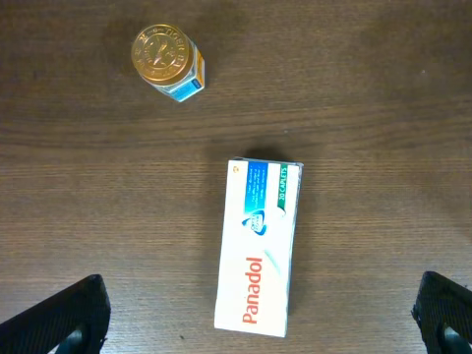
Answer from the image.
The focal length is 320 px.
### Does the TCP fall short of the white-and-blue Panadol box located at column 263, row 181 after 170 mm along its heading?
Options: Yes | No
No

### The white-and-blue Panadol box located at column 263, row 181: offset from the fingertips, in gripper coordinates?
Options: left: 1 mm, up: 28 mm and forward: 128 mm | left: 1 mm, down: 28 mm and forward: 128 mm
left: 1 mm, down: 28 mm and forward: 128 mm

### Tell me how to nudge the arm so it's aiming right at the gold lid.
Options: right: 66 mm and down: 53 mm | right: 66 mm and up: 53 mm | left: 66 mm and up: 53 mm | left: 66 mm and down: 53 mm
left: 66 mm and up: 53 mm

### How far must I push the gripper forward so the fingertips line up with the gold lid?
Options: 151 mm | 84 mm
151 mm

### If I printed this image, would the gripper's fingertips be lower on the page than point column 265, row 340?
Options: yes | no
no

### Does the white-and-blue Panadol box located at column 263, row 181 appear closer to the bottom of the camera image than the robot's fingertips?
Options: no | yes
no

